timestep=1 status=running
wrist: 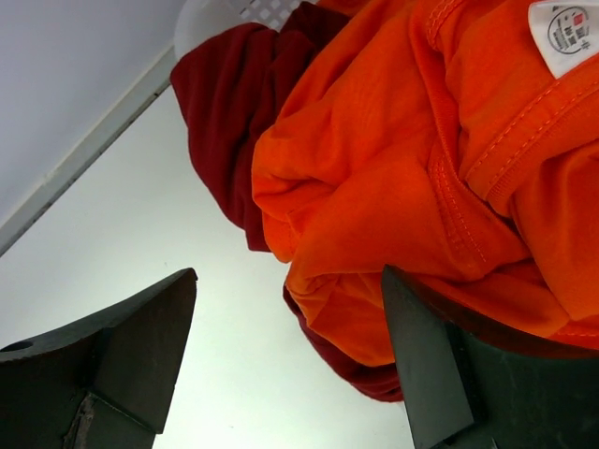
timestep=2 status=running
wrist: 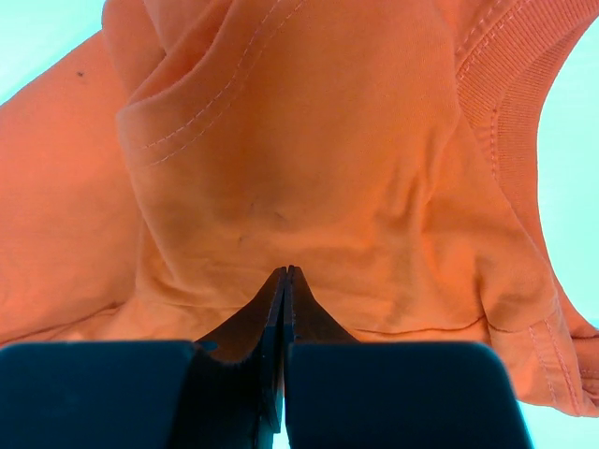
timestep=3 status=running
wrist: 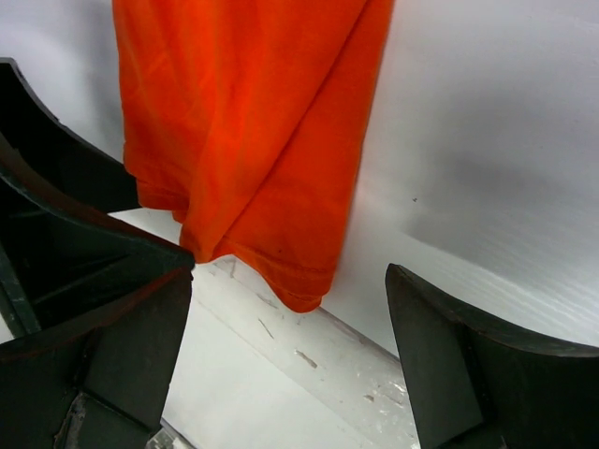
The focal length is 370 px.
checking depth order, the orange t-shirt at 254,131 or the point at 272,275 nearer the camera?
The orange t-shirt at 254,131
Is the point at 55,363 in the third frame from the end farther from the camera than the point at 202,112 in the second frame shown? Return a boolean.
False
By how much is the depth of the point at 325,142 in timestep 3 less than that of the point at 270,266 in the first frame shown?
21.9 centimetres
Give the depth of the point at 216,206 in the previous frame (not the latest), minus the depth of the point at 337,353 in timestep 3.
-7.3 centimetres
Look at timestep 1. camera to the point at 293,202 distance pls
20.9 centimetres
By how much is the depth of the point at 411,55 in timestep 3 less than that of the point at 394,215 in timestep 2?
3.0 centimetres
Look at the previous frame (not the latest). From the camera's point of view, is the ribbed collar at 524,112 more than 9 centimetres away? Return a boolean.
True
